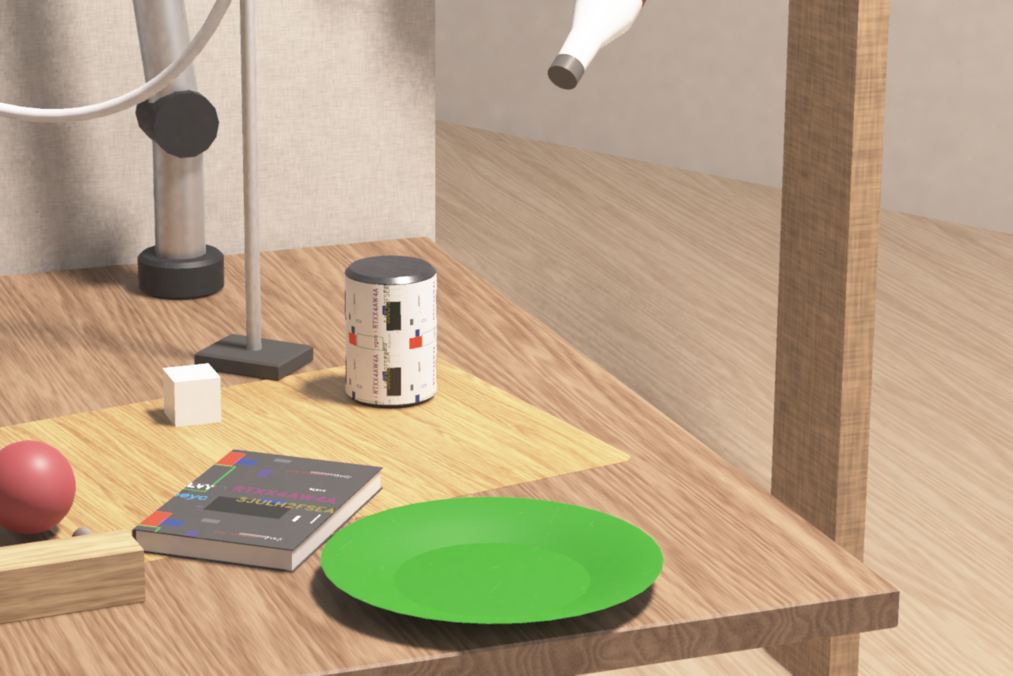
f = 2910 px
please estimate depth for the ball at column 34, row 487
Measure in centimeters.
Maybe 204 centimetres.
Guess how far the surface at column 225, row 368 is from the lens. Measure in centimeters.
About 243 centimetres.
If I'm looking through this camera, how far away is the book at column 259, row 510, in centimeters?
Around 208 centimetres.
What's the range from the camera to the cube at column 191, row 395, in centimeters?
Estimated at 230 centimetres.
